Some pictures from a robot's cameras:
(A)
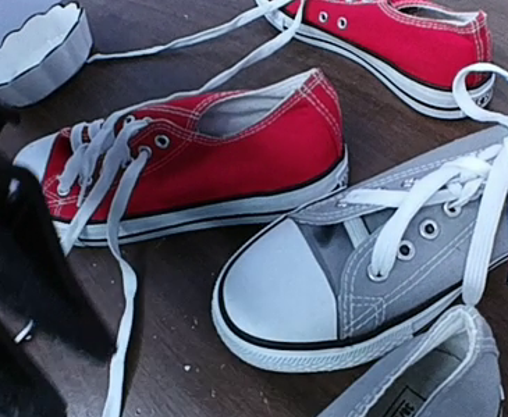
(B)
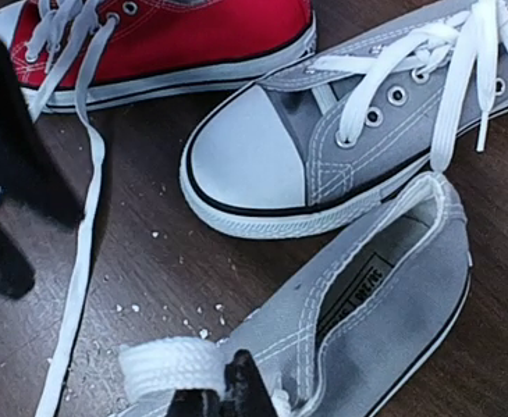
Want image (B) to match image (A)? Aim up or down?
Up.
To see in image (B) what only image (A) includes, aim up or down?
Up.
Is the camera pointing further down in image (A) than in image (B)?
No.
